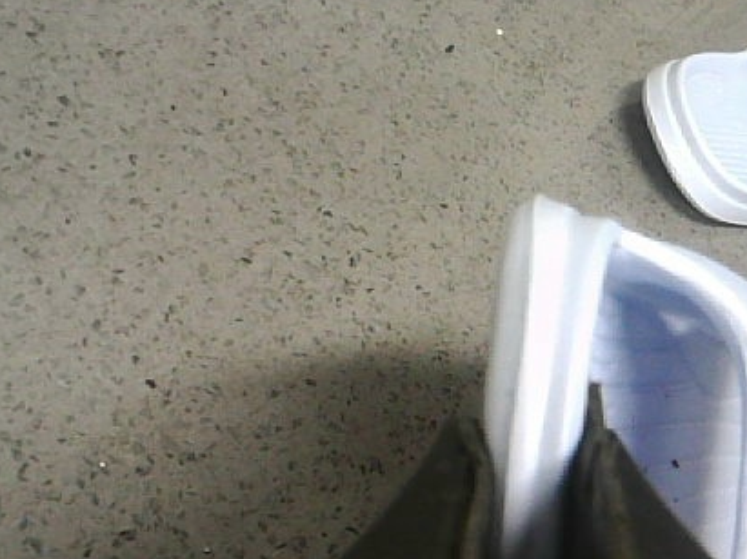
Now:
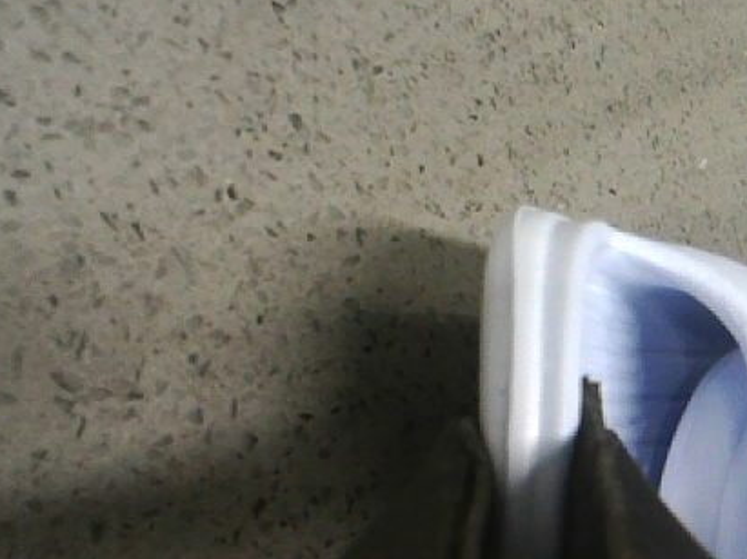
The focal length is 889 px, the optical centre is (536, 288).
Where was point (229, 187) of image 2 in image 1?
[24, 149]
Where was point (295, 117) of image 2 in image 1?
[61, 97]
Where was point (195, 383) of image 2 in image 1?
[30, 262]
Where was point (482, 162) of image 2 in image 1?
[226, 92]
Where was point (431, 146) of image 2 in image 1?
[178, 91]
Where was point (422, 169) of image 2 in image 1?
[174, 107]
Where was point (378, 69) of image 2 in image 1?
[120, 52]
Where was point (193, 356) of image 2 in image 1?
[24, 248]
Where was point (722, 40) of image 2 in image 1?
out of view
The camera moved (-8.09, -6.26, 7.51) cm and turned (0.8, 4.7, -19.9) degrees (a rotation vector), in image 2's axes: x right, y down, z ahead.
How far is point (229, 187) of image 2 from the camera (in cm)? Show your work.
Same point in image 1: (24, 149)
Lens distortion: small
With the camera's turn undone = (24, 149) rotated by (-0.8, -4.7, 19.9) degrees = (7, -31)
Disparity in x = 7 - 229 = -222 px
Pixels from centre = 7 - 536 = -529 px
Depth = (focal length * move right - pixels from centre * move ahead) / disparity = (889 * (-8.09) - (-529) * 7.51) / (-222) = (-7192.01 - (-3972.79)) / (-222) = -3219.22 / (-222) = 14.5 cm
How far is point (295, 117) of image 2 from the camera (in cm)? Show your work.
Same point in image 1: (61, 97)
Lens distortion: small
With the camera's turn undone = (61, 97) rotated by (-0.8, -4.7, 19.9) degrees = (64, -68)
Disparity in x = 64 - 295 = -231 px
Pixels from centre = 64 - 536 = -472 px
Depth = (focal length * move right - pixels from centre * move ahead) / disparity = (889 * (-8.09) - (-472) * 7.51) / (-231) = (-7192.01 - (-3544.72)) / (-231) = -3647.29 / (-231) = 15.8 cm
